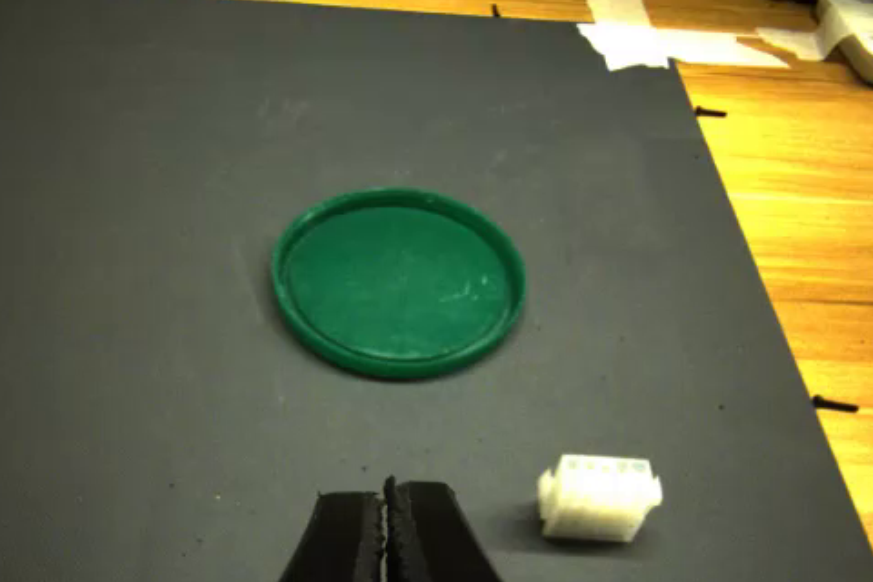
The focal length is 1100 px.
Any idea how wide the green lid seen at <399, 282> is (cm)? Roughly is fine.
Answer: 8 cm
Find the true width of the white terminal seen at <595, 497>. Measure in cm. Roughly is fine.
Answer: 2 cm
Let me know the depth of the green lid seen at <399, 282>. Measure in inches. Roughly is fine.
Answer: 14 in
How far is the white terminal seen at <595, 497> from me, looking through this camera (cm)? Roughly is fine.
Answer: 30 cm
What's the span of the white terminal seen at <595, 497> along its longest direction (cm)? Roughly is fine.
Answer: 3 cm
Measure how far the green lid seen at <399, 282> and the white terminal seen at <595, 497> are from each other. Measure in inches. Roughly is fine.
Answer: 4 in
